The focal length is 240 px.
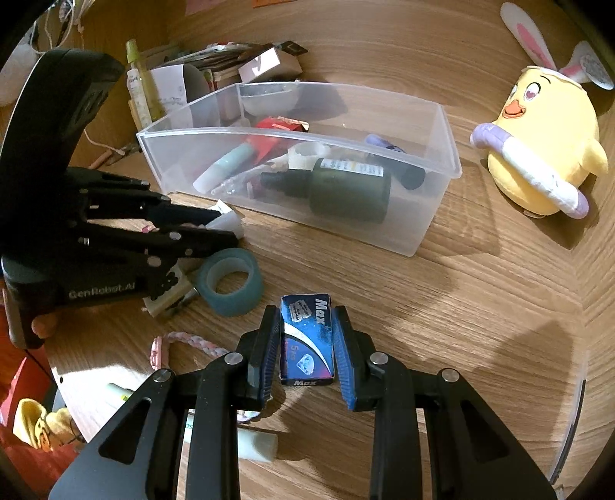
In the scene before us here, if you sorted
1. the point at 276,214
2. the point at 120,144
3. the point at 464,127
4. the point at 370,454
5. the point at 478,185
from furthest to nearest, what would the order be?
the point at 120,144
the point at 464,127
the point at 478,185
the point at 276,214
the point at 370,454

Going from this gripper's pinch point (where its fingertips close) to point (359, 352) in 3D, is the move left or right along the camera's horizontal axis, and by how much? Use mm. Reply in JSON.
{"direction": "right", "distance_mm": 20}

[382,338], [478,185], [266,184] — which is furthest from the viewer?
[478,185]

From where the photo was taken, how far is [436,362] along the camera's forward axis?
0.108 meters

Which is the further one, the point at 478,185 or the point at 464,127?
the point at 464,127

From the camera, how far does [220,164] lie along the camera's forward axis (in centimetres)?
16.1

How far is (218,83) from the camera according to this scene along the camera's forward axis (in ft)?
0.906

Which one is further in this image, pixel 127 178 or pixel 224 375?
pixel 127 178

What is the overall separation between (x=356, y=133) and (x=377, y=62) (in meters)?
0.144

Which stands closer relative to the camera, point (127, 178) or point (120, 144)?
point (127, 178)

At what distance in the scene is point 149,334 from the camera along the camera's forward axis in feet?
0.415

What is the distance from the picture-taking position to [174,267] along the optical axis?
0.444ft

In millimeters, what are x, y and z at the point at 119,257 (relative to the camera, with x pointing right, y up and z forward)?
(-84, -1, 86)

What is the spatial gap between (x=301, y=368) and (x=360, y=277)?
0.226ft

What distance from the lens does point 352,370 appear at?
72mm

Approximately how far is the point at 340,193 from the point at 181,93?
1.023 ft

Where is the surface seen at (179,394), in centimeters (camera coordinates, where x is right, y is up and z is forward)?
(-4.1, -4.5, 6.1)

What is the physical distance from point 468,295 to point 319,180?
124 mm

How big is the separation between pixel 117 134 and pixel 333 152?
524 millimetres

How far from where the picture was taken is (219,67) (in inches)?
10.09

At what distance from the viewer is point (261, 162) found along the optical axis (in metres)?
0.144

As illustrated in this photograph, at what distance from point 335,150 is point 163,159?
165 mm

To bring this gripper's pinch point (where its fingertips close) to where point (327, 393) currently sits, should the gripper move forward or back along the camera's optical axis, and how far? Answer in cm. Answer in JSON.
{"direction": "back", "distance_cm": 2.5}

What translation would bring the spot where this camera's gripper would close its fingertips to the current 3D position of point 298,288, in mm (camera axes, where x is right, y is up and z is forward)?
(-4, 17, 15)

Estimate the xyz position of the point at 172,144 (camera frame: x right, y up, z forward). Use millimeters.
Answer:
(-107, 92, 158)

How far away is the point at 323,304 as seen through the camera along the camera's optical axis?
12.7 cm

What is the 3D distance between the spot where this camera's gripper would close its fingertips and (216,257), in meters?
0.067
